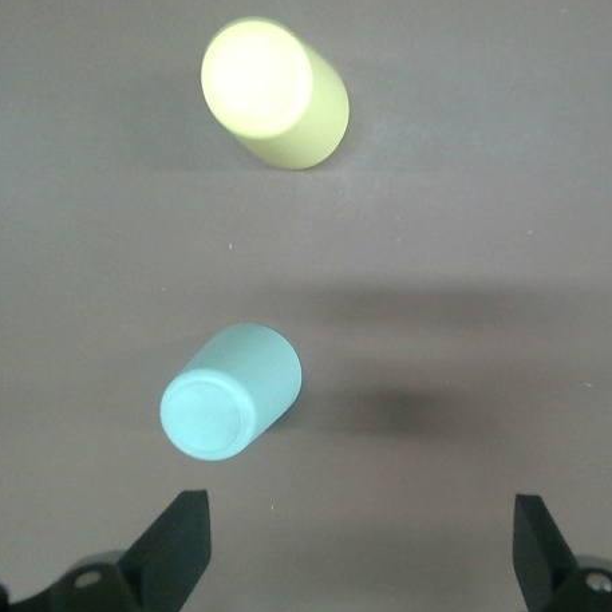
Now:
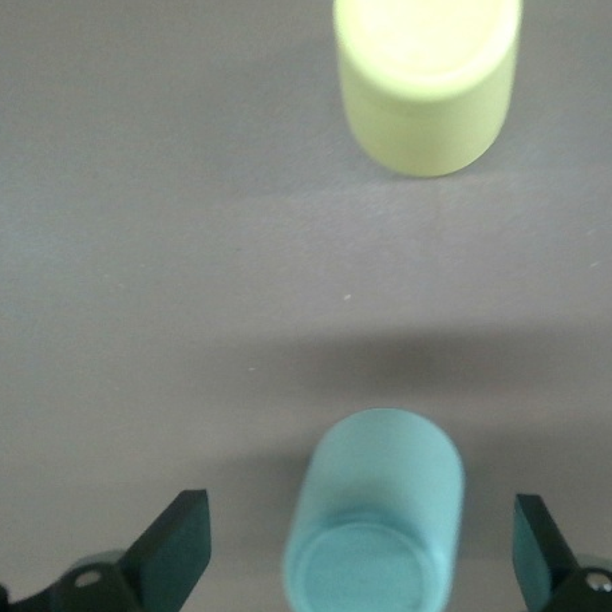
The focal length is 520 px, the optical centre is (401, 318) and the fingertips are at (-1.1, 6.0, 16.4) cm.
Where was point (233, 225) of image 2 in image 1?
[153, 188]
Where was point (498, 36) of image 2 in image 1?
[300, 95]
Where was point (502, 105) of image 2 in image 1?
[331, 128]
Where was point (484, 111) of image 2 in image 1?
[307, 139]
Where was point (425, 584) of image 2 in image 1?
[242, 422]
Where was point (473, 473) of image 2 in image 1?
[309, 372]
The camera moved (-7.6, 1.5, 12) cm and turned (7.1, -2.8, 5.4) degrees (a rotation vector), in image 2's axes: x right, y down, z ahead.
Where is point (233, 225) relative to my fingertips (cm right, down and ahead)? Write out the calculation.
Match in image 1: (153, 188)
Lens distortion: small
Without the rotation = (153, 188) rotated by (-7.1, 2.8, -5.4) degrees = (180, 278)
Shift in x = 180 - 233 = -53 px
Pixels from centre = 180 - 401 = -221 px
Depth = (focal length * move right - pixels from centre * move ahead) / shift = (520 * (-7.6) - (-221) * 12) / (-53) = (-3952 - (-2652)) / (-53) = -1300 / (-53) = 24.5 cm
Right of the camera = (x - centre x) * depth / focal length = (233 - 401) * 24.5 / 520 = -7.9 cm
Down from the camera = (y - centre y) * depth / focal length = (225 - 318) * 24.5 / 520 = -4.4 cm
From the fingertips = (right, down, depth) - fingertips = (-7.9, -4.4, 24.5) - (-1.1, 6.0, 16.4) = (-6.8, -10.4, 8.1) cm
If I closed now, would that point be between the fingertips? no
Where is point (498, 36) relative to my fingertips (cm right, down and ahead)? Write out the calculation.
Match in image 1: (300, 95)
Lens distortion: small
Without the rotation = (300, 95) rotated by (-7.1, 2.8, -5.4) degrees = (313, 178)
Shift in x = 313 - 498 = -185 px
Pixels from centre = 313 - 401 = -88 px
Depth = (focal length * move right - pixels from centre * move ahead) / shift = (520 * (-7.6) - (-88) * 12) / (-185) = (-3952 - (-1056)) / (-185) = -2896 / (-185) = 15.7 cm
Right of the camera = (x - centre x) * depth / focal length = (498 - 401) * 15.7 / 520 = 2.9 cm
Down from the camera = (y - centre y) * depth / focal length = (36 - 318) * 15.7 / 520 = -8.5 cm
From the fingertips = (right, down, depth) - fingertips = (2.9, -8.5, 15.7) - (-1.1, 6.0, 16.4) = (4.0, -14.5, -0.7) cm
If I closed now, would that point be between the fingertips? no
